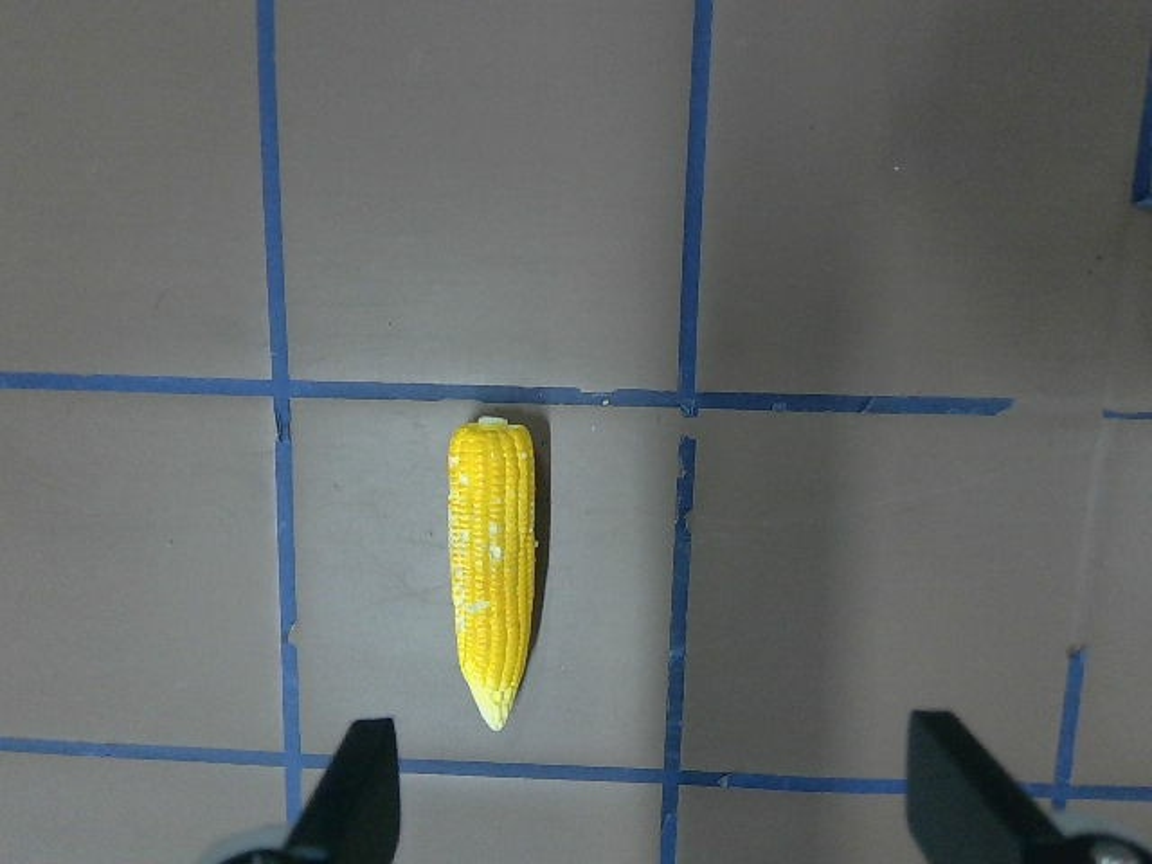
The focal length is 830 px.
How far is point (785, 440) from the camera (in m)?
0.481
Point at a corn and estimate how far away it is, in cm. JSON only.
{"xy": [490, 450], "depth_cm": 44.2}
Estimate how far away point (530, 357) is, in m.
0.478
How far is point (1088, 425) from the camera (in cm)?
47.3
